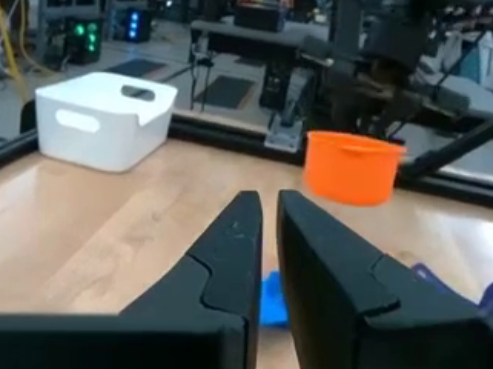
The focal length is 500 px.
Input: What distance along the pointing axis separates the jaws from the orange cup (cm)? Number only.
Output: 32.4
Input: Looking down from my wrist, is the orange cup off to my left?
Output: No.
